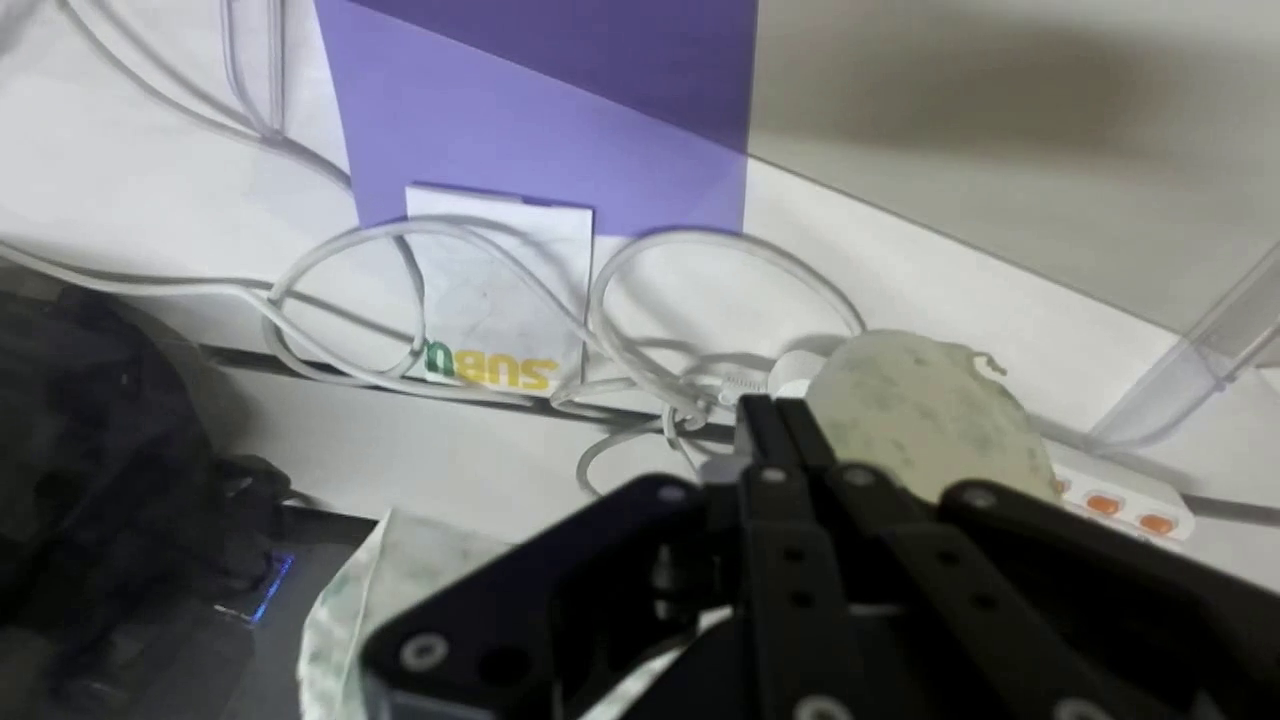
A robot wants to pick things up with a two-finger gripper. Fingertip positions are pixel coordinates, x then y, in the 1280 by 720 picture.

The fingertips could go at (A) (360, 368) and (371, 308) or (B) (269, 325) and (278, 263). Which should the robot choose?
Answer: B

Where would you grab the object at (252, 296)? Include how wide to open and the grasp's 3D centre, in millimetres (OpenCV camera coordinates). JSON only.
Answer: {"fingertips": [[254, 319], [266, 260]], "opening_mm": 58, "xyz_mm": [-285, -55, 546]}

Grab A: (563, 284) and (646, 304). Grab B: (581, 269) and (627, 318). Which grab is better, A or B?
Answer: A

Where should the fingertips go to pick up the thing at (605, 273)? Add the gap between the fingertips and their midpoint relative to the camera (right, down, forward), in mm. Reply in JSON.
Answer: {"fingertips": [[582, 288], [627, 295]], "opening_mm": 31, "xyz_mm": [-26, -49, 491]}

